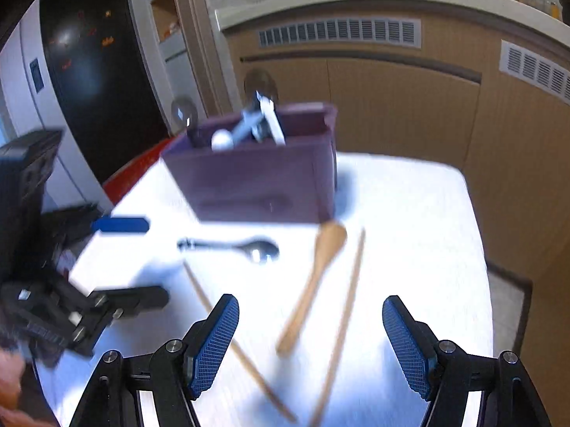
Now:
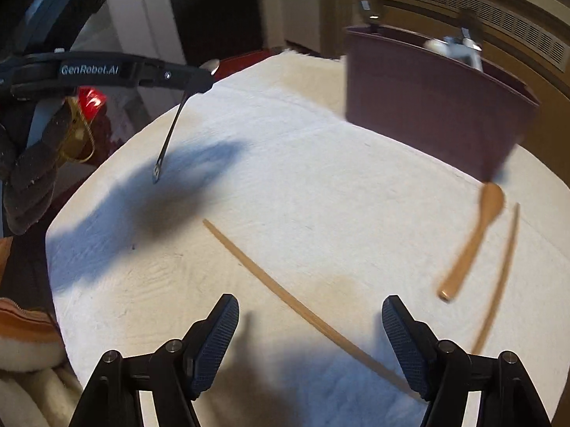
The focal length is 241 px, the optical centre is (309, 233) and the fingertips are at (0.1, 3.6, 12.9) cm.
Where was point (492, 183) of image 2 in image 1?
[331, 221]
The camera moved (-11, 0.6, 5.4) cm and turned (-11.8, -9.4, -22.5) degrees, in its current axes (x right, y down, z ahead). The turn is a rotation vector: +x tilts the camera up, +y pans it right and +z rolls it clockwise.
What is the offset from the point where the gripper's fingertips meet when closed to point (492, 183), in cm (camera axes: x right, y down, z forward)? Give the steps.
Same point in image 1: (331, 221)
Lens distortion: too large to triangulate
Depth ~ 18.6 cm
Right of the camera ~ 18.3 cm
Down from the camera ~ -5.0 cm
From the fingertips = (right, down, depth) - fingertips = (18.3, -5.0, 18.6) - (0.1, 3.6, 12.9) = (18.2, -8.6, 5.7) cm
Between the fingers? no
